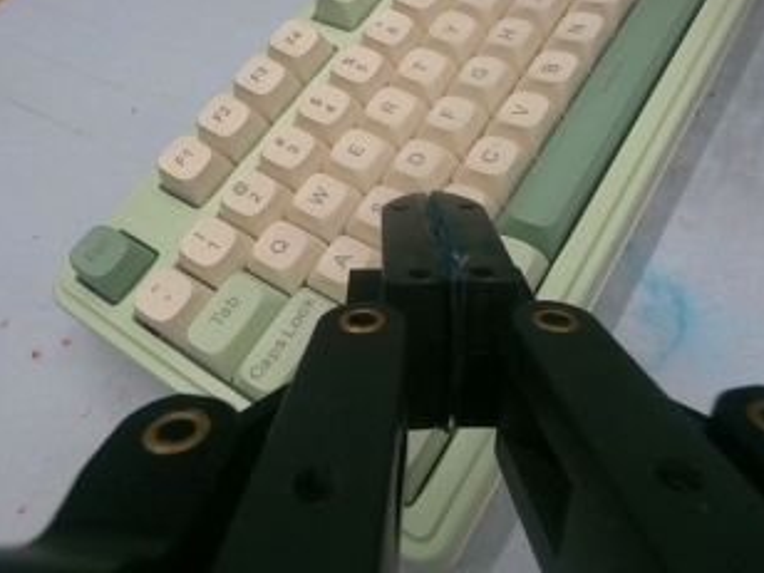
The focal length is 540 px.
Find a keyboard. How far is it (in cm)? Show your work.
Pixel: (499, 90)
Edge pixels: (71, 255), (716, 66)
Size in pixels = √((716 − 71)² + (255 − 66)²) = 672 px
Physical size ≈ 20.5 cm
Depth = focal length × physical size / size in pixels = 540 × 20.5 / 672 = 16.5 cm
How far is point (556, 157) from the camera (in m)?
0.150
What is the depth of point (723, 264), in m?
0.153
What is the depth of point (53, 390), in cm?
18.2
